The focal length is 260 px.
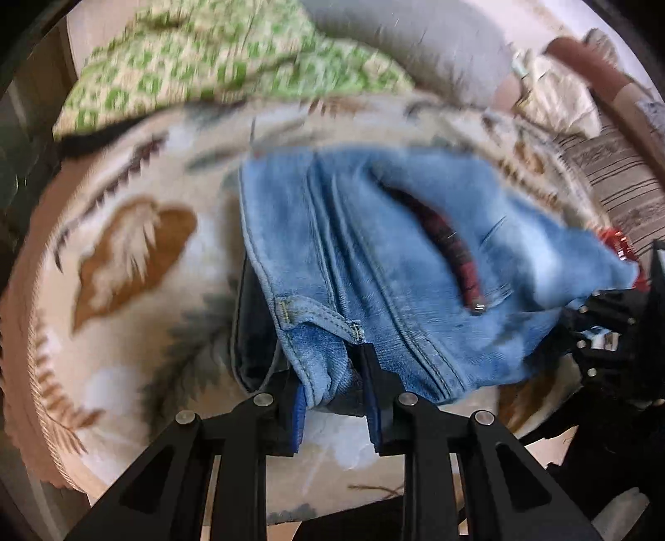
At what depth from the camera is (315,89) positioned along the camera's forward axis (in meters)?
0.32

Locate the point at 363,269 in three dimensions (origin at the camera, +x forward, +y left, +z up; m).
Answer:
(0.113, -0.015, 0.007)

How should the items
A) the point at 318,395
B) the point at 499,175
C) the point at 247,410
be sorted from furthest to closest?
the point at 499,175, the point at 318,395, the point at 247,410

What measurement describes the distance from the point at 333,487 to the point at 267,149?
0.976 ft

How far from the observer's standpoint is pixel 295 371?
8.6cm

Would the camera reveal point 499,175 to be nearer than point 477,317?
No

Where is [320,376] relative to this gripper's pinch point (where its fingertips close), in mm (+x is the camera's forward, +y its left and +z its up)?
(-42, 4, 2)

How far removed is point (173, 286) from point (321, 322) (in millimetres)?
124

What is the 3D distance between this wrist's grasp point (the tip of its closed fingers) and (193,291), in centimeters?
10.1

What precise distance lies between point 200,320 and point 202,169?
0.16 meters

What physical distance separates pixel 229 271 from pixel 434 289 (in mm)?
131

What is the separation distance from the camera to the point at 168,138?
0.775 feet

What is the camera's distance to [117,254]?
0.501ft

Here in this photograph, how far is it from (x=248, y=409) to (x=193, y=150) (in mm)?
278

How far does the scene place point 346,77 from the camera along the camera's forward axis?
34.7 centimetres

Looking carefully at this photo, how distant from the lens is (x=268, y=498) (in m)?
0.11

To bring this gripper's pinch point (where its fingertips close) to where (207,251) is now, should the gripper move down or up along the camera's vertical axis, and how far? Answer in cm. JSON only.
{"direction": "up", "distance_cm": 6.0}

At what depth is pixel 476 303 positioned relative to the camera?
124 millimetres

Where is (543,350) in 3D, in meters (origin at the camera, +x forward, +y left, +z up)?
(0.141, -0.163, -0.049)

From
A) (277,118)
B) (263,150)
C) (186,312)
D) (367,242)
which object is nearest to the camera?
(367,242)

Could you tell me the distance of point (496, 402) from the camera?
0.512 feet

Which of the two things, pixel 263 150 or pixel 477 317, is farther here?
pixel 263 150

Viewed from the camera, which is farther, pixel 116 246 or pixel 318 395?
pixel 116 246

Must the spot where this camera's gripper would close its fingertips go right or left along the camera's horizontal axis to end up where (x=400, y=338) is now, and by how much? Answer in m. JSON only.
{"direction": "right", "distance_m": 0.030}

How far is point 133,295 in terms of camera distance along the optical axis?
14.5 cm

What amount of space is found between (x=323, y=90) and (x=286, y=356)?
41.4 centimetres

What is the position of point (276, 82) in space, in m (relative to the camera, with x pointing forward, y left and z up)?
(0.297, 0.084, 0.315)
